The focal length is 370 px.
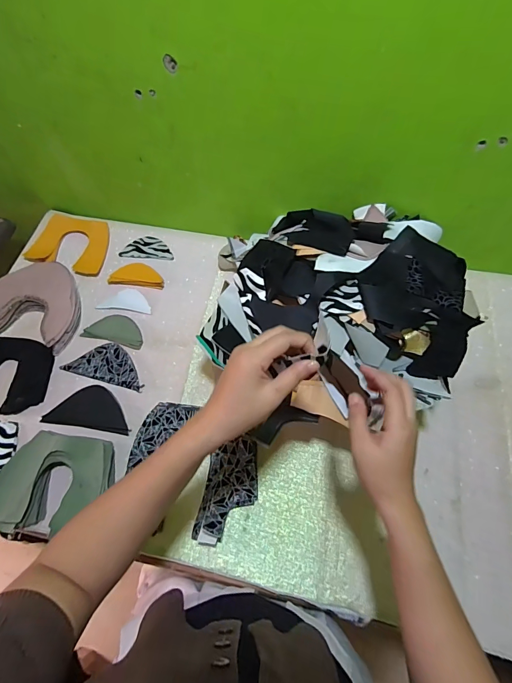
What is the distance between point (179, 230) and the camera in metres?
0.788

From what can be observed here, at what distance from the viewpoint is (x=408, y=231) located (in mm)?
562

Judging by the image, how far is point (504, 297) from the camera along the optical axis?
70.7 centimetres

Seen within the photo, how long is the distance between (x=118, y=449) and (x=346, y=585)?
386 mm

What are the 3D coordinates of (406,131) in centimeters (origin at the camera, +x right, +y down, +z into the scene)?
(21.7, -30.5, 52.4)

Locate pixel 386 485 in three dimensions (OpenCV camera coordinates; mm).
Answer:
(120, 132, 355)

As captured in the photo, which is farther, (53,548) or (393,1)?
(393,1)

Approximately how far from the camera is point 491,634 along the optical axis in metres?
0.496

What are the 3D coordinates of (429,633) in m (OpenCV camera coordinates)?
(0.146, 0.245, 0.333)

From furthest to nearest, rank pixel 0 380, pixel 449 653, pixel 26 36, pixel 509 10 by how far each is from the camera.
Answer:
pixel 0 380
pixel 26 36
pixel 509 10
pixel 449 653

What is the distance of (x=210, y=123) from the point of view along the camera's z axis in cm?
56.3

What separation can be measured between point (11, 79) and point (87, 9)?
0.642 feet

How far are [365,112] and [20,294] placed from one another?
67.2cm

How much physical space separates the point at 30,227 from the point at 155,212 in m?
0.312

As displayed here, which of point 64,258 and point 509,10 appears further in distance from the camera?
point 64,258

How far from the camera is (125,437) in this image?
1.989 feet

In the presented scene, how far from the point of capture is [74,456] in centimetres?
55.0

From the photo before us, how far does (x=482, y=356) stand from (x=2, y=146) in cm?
97.3

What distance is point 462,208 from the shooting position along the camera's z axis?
0.623m

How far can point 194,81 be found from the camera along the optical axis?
0.511 meters

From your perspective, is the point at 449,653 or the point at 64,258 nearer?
the point at 449,653

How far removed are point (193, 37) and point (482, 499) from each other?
29.90 inches

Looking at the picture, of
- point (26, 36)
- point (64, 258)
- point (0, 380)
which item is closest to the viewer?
point (26, 36)
